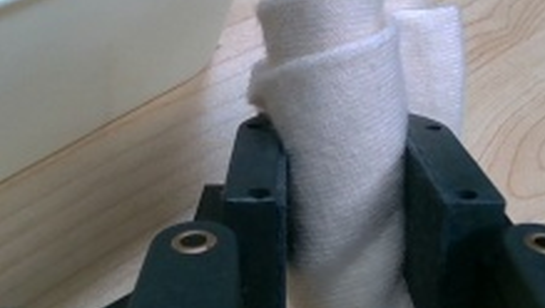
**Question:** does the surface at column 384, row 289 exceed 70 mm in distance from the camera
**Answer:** yes

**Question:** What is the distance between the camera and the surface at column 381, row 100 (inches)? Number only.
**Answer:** 3.4

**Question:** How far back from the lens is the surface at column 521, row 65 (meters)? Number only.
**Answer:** 0.233

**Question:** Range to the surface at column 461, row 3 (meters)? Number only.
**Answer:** 0.242

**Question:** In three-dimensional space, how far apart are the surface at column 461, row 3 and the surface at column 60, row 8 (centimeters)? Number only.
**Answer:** 19.2

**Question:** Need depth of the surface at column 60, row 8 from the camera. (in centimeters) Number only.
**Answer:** 10.5

